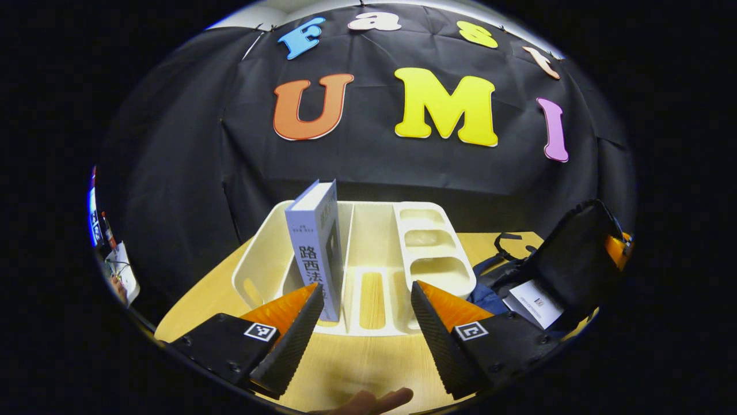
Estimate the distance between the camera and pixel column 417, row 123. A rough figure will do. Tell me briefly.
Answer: Depth: 49 cm.
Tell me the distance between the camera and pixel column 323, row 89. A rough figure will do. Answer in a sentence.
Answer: It's about 48 cm away.
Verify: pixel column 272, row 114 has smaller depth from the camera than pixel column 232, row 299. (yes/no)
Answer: No.
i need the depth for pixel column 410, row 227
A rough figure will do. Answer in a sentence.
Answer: It's roughly 31 cm from the lens.
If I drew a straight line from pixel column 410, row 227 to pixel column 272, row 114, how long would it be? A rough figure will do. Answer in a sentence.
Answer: It's about 64 cm.
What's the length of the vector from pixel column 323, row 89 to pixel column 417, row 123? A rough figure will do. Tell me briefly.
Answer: roughly 35 cm
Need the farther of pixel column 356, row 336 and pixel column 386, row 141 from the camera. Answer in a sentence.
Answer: I think pixel column 386, row 141.
